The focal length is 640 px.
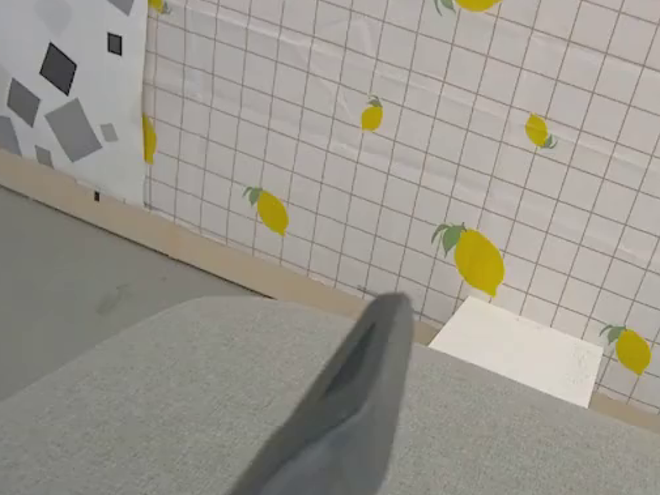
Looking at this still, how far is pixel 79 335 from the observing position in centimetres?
95.9

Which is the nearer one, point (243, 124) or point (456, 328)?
point (456, 328)

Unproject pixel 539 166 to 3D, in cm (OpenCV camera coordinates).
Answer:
(26.3, -10.7, 79.8)

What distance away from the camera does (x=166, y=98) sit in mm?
1040

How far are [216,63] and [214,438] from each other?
0.74 meters

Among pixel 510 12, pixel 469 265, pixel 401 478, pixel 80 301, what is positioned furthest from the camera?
pixel 80 301

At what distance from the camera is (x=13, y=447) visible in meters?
0.33

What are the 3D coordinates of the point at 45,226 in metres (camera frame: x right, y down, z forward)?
(-0.443, -0.033, 1.187)

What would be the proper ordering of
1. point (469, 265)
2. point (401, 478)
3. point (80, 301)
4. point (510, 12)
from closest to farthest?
1. point (401, 478)
2. point (510, 12)
3. point (469, 265)
4. point (80, 301)

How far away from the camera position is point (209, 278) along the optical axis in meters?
1.11

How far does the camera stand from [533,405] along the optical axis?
1.281 ft

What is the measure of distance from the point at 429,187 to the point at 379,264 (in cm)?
14.8

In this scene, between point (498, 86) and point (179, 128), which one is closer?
point (498, 86)

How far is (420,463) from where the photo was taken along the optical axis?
324mm

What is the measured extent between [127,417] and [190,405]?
0.093 ft

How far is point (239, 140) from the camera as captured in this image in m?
1.00

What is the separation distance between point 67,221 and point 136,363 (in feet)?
2.90

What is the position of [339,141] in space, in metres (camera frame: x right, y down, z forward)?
(0.015, -0.147, 0.927)

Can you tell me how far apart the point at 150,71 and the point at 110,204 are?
24.3 cm

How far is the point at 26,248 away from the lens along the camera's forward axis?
1.13 meters

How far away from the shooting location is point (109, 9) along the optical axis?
102.4cm

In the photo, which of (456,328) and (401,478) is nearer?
(401,478)

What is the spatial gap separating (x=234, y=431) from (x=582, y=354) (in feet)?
2.02
